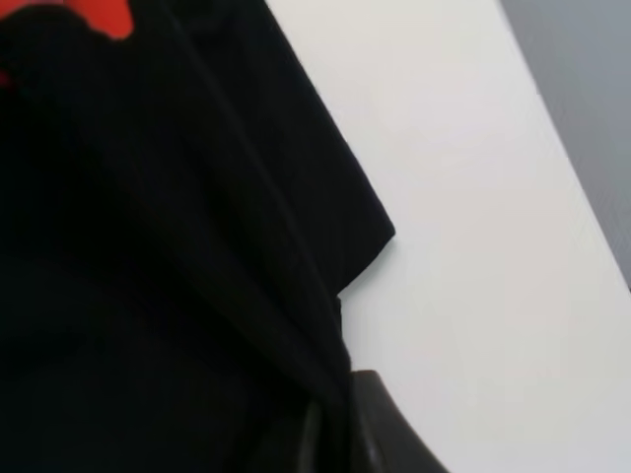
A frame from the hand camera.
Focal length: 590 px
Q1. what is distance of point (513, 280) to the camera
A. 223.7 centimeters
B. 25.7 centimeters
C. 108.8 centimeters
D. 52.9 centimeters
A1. B

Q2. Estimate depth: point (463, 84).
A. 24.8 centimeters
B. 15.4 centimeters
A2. A

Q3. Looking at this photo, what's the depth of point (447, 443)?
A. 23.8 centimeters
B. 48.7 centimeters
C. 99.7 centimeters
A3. A

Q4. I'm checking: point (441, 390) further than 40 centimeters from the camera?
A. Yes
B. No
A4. B

